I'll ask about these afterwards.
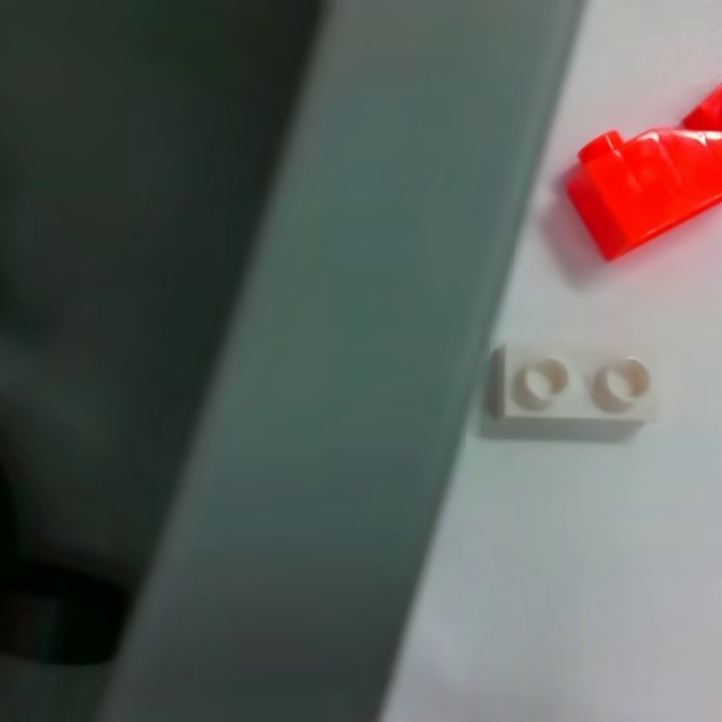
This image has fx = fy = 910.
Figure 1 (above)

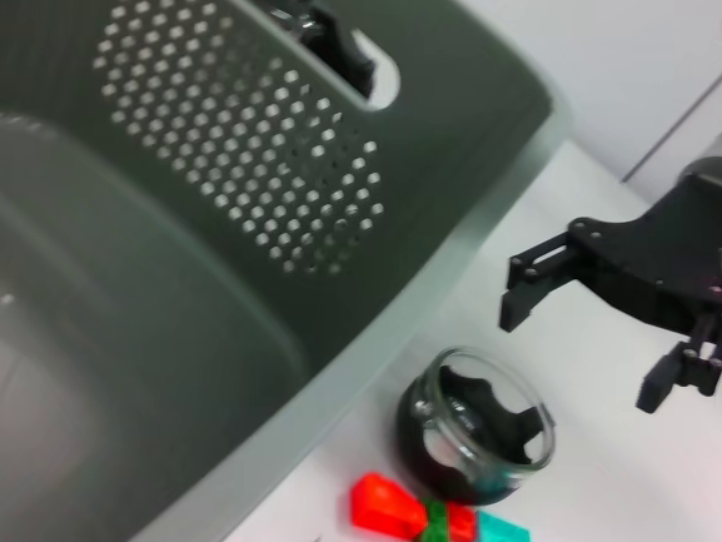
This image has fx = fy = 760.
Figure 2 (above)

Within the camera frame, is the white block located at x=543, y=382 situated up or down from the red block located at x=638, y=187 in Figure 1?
Down
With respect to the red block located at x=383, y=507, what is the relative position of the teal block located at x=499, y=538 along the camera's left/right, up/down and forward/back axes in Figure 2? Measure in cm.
5.9 centimetres right / 2.5 centimetres down / 3.0 centimetres forward
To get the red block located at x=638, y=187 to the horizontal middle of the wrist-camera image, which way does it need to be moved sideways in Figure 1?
Left
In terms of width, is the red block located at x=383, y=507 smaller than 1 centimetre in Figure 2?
No
